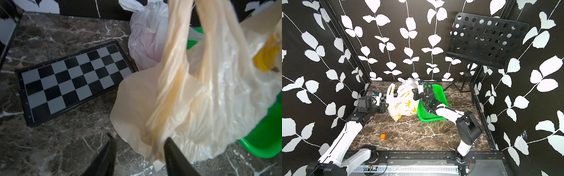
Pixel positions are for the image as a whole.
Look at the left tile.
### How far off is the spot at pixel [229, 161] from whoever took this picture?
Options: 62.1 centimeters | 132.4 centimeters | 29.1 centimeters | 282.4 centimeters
29.1 centimeters

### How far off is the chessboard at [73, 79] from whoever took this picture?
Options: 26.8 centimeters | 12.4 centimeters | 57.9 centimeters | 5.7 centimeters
26.8 centimeters

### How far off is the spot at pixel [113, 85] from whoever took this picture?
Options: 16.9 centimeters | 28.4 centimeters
28.4 centimeters

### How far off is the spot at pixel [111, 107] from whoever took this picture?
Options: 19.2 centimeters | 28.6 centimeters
28.6 centimeters

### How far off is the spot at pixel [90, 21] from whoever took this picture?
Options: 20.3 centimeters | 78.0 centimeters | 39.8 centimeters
39.8 centimeters

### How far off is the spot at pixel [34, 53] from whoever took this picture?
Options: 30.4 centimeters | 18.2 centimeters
30.4 centimeters

